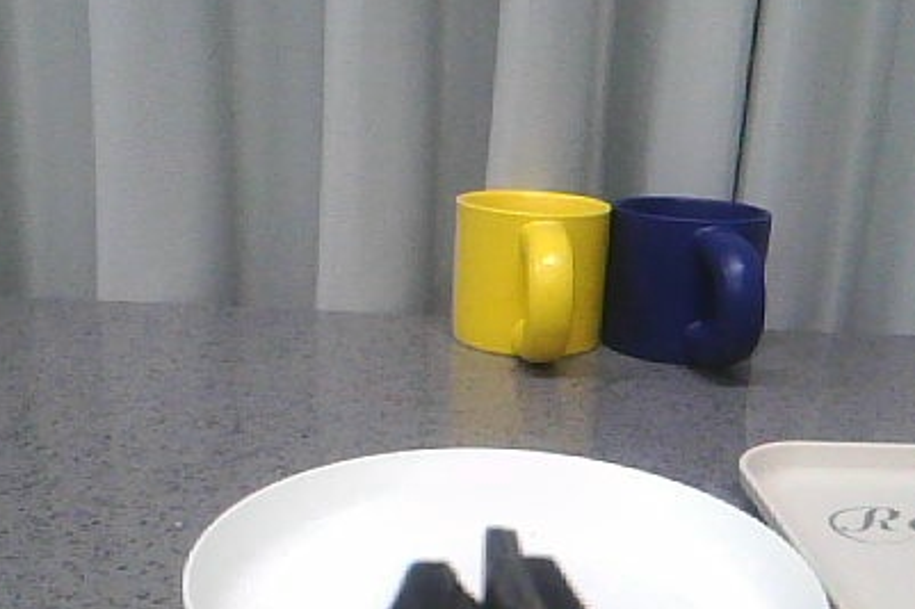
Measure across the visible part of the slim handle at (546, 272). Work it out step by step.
Real size ≈ 7.5 cm
Edges: (539, 362), (551, 221)
Apparent size = √((551 − 539)² + (362 − 221)²) = 142 px
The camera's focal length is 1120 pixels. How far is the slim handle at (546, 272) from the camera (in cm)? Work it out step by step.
Depth = focal length × real size ÷ apparent size = 1120 × 7.5 ÷ 142 = 59.2 cm
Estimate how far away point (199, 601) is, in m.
0.314
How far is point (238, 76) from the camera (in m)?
0.690
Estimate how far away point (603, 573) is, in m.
0.371
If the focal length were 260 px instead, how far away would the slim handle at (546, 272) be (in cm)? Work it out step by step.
Depth = focal length × real size ÷ apparent size = 260 × 7.5 ÷ 142 = 13.7 cm
